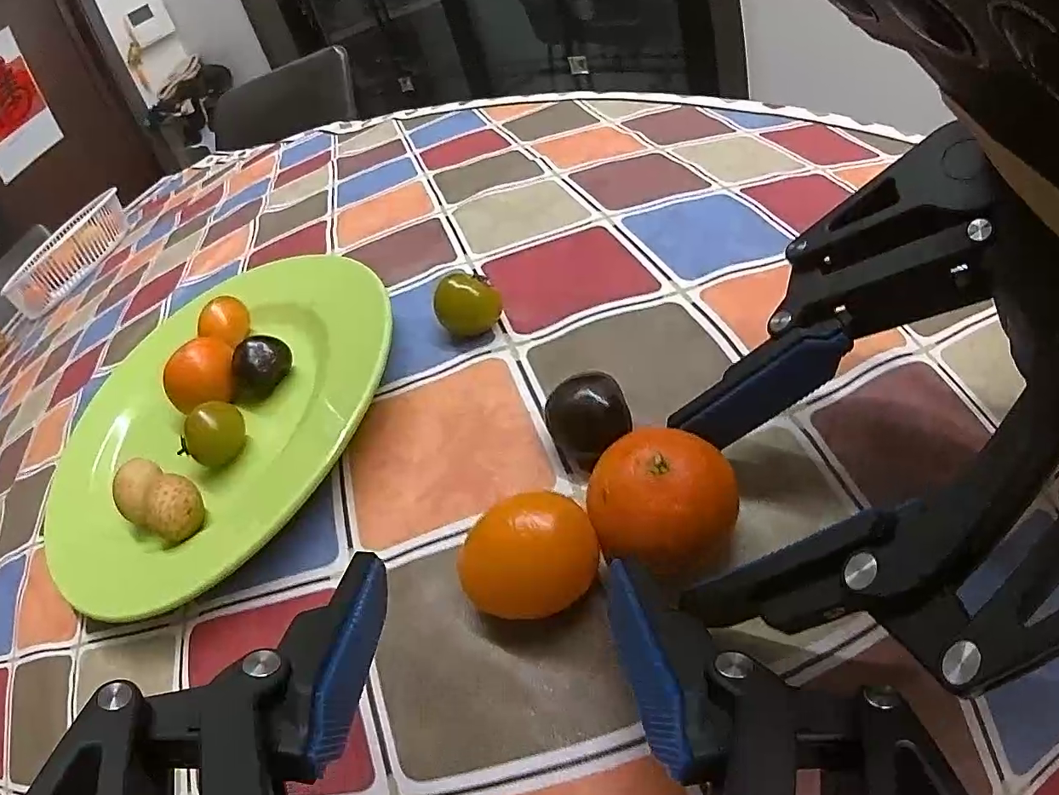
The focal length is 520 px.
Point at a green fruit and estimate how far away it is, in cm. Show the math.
Position in the image: (469, 308)
Edge pixels: (441, 279), (490, 328)
Apparent size = sqrt((490 - 441)^2 + (328 - 279)^2) = 69 px
Physical size ≈ 2.9 cm
Distance from the camera = focal length * physical size / apparent size = 520 * 2.9 / 69 = 21.9 cm
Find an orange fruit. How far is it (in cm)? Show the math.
Position in the image: (531, 554)
Edge pixels: (458, 555), (598, 555)
Apparent size = 598 - 458 = 140 px
Physical size ≈ 3.5 cm
Distance from the camera = focal length * physical size / apparent size = 520 * 3.5 / 140 = 13.0 cm
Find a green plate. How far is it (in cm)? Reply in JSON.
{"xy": [332, 312], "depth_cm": 23.7}
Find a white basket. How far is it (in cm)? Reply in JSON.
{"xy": [86, 239], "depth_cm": 57.6}
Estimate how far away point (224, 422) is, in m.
0.20
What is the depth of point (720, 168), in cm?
27.1
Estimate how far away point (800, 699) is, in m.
0.07
